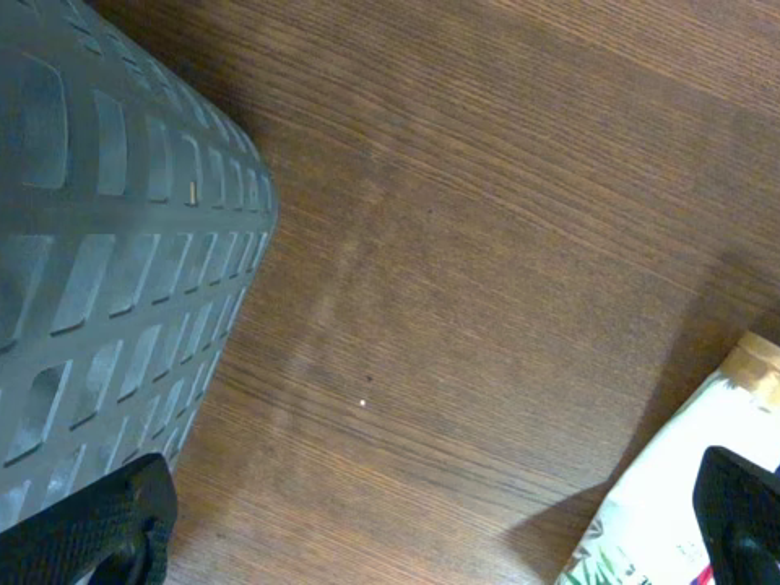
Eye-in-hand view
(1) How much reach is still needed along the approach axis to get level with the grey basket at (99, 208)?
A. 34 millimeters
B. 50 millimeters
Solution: B. 50 millimeters
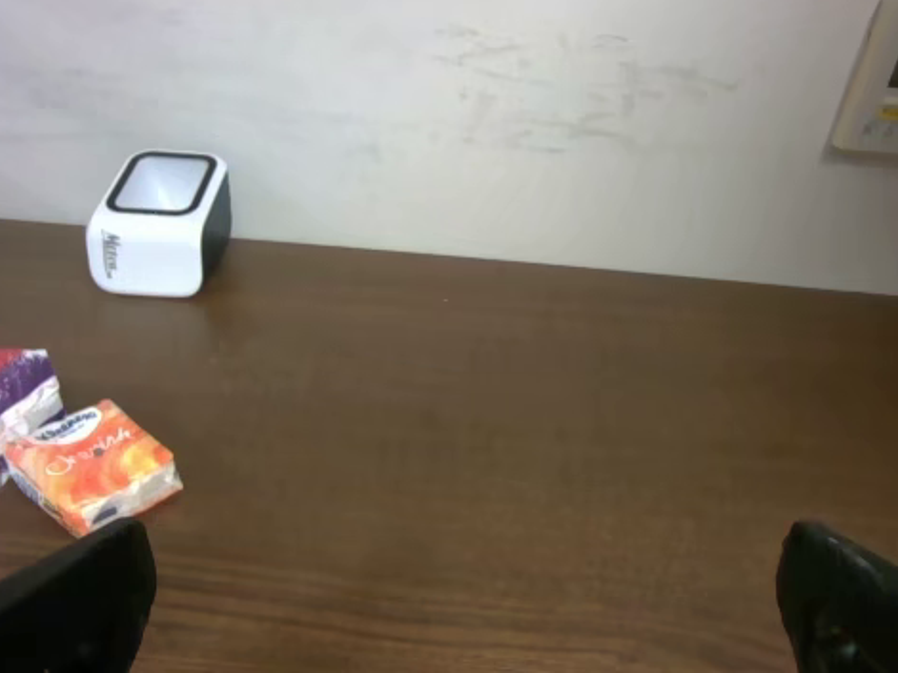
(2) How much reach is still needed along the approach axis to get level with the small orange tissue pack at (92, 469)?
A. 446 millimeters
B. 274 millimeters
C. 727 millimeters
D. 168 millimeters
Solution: D. 168 millimeters
